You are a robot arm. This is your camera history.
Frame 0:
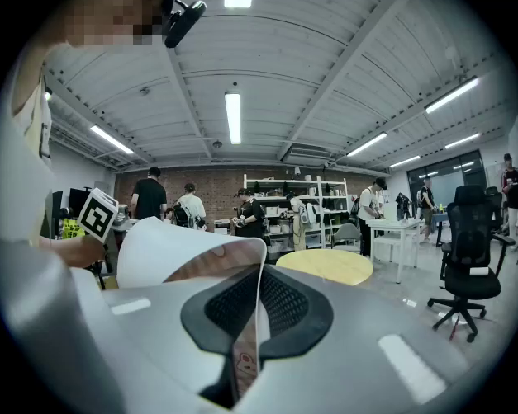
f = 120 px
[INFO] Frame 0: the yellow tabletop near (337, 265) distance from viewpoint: 0.66 m
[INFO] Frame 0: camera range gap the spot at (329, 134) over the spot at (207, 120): 0.47 m
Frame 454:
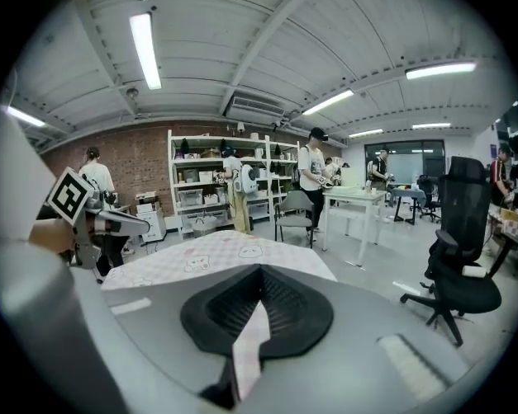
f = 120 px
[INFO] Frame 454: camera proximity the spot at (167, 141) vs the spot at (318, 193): the spot at (318, 193)
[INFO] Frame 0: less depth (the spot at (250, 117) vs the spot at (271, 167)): the spot at (250, 117)
